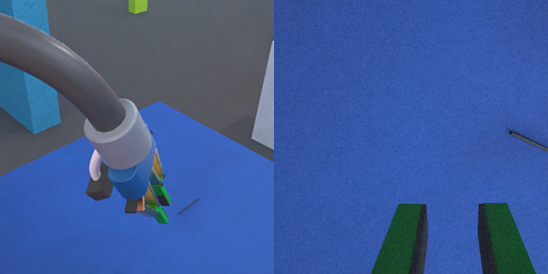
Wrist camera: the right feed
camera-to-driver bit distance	186 mm
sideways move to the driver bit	59 mm to the right
